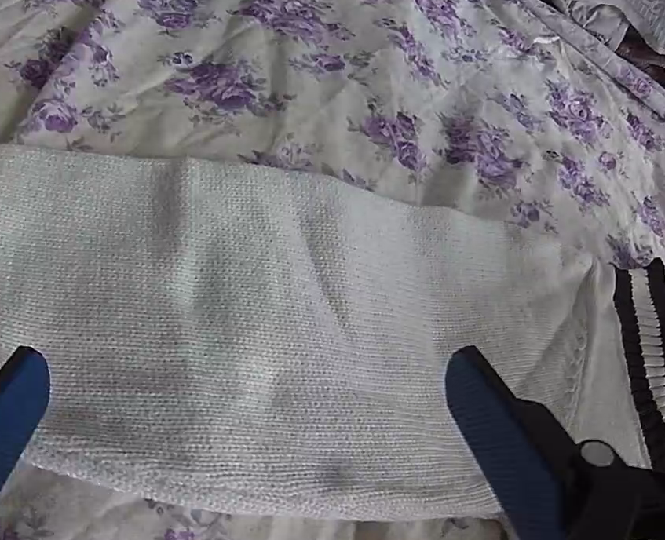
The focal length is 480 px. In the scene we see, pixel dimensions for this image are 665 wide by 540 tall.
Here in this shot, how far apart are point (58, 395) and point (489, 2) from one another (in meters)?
0.505

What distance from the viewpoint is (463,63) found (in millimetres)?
358

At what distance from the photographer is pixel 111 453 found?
4.70 inches

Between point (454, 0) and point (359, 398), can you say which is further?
point (454, 0)

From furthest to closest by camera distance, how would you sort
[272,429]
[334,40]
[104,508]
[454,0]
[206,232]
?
[454,0]
[334,40]
[206,232]
[272,429]
[104,508]

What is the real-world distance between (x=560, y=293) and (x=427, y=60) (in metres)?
0.194

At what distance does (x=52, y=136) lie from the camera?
0.542ft

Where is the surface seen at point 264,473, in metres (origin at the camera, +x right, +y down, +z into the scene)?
(-0.019, 0.062, 0.137)

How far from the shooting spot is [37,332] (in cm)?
12.6

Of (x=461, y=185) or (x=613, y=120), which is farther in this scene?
(x=613, y=120)

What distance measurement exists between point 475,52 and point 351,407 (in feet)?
1.095

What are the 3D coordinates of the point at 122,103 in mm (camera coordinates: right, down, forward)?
(-93, -75, 193)

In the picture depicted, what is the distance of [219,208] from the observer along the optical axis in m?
0.173

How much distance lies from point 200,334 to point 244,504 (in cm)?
5.6

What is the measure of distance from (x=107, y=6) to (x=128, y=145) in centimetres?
9.8

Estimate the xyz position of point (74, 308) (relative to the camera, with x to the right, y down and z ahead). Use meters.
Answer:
(-0.080, 0.014, 0.136)

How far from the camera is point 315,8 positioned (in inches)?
11.67

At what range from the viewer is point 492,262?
236 mm

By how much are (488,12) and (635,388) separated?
365mm

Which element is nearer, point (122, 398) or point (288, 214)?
point (122, 398)

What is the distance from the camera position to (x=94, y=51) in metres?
0.194

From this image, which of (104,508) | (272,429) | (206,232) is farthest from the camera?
(206,232)

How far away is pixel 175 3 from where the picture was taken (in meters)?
0.252
